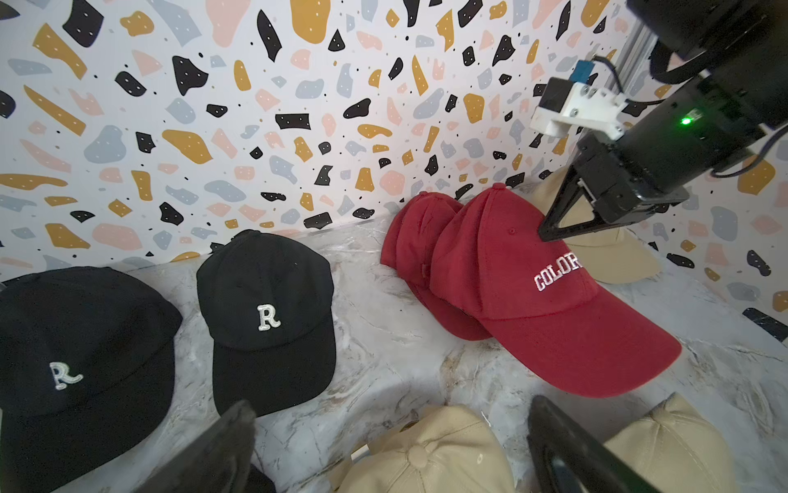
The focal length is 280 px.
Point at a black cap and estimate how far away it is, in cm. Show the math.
Pixel: (264, 281)
Opposite edges: (256, 231), (284, 408)
Size in the image = √((284 - 256)² + (408 - 231)²) = 179 px
True size ≈ 22.0 cm
Distance from the camera = focal length · true size / size in the image = 280 · 22.0 / 179 = 34.4 cm
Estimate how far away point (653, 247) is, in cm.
60.4
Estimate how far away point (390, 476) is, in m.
0.22
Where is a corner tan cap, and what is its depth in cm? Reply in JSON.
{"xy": [617, 261], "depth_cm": 50.2}
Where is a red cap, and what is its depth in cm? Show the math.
Pixel: (513, 279)
Opposite edges: (507, 349), (583, 268)
Size in the image = √((583 - 507)² + (349 - 268)²) = 111 px
True size ≈ 11.1 cm
Distance from the camera = focal length · true size / size in the image = 280 · 11.1 / 111 = 28.0 cm
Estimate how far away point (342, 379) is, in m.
0.37
